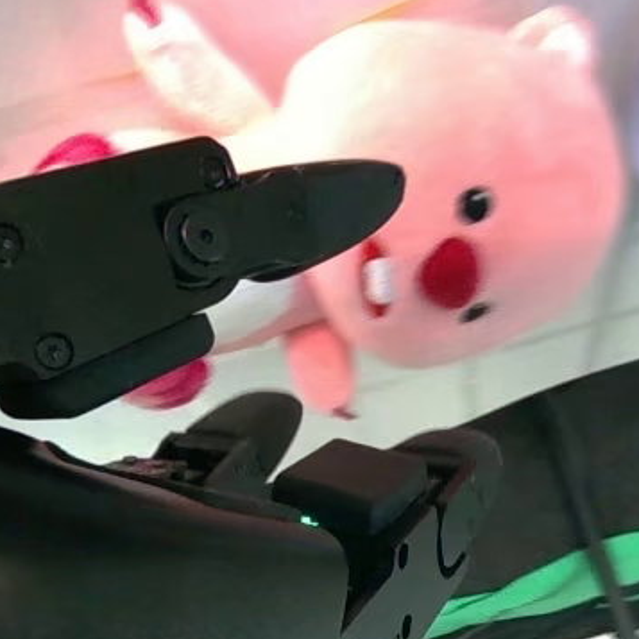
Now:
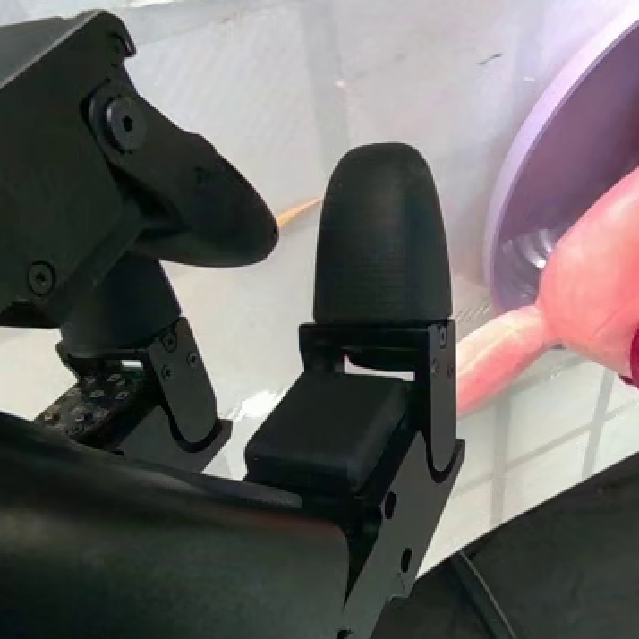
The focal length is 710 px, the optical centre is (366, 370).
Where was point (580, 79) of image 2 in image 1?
out of view
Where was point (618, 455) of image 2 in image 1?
out of view
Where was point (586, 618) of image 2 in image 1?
out of view
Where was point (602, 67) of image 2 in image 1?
out of view
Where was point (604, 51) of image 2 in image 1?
out of view
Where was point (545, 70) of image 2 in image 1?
out of view
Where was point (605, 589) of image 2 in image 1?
out of view
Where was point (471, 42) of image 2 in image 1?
out of view
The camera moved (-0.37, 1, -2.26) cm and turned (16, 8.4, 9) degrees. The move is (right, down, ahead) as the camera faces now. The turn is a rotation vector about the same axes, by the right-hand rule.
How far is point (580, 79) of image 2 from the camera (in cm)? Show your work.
Same point in image 1: out of view, so can't triangulate
Depth by eye ≈ 27.6 cm
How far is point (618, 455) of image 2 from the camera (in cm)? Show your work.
Same point in image 1: out of view, so can't triangulate
Depth by eye ≈ 59.3 cm
